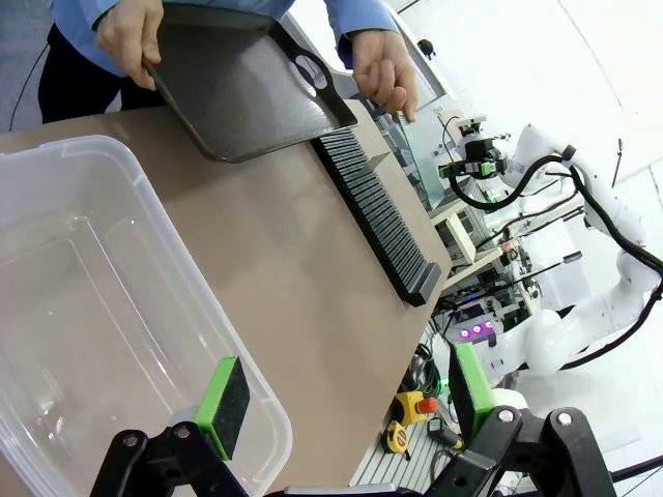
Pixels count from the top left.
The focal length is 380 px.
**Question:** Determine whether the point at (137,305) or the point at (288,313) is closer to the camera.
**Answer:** point at (137,305)

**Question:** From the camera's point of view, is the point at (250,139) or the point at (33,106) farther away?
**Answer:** point at (33,106)

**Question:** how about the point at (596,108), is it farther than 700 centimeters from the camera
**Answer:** no

